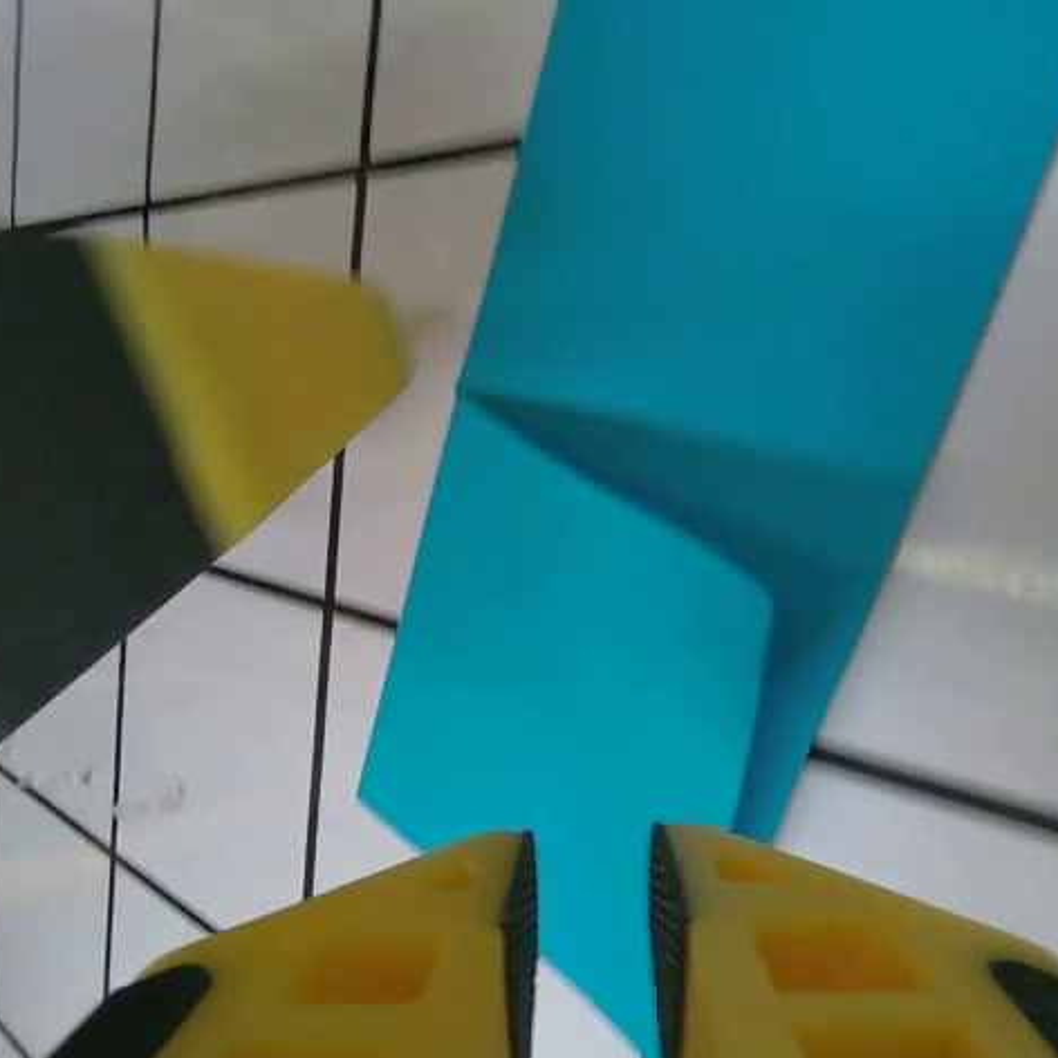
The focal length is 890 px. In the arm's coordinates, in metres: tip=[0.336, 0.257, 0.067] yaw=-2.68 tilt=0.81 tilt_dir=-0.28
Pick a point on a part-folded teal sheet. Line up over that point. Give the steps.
Part-folded teal sheet: pixel (767, 211)
Where the gripper would land: (815, 777)
Gap right in the image ≈ -0.002 m
Gap up in the image ≈ 0.089 m
Image right, in the arm's axes = (cos(yaw), sin(yaw)) = (cos(-2.68), sin(-2.68)) = (-0.895, -0.445)
Image up, in the arm's axes = (-sin(yaw), cos(yaw)) = (0.445, -0.895)
Move = gap right * image right + gap up * image up = -0.002 * (-0.895, -0.445) + 0.089 * (0.445, -0.895) = (0.041, -0.079) m
Goal = tip + move = (0.336, 0.257) + (0.041, -0.079) = (0.377, 0.178) m
Distance to move = sqrt(0.041^2 + (-0.079)^2) = 0.089 m
Lined up already (within 0.02 m)? 0.089 >= 0.02, so no
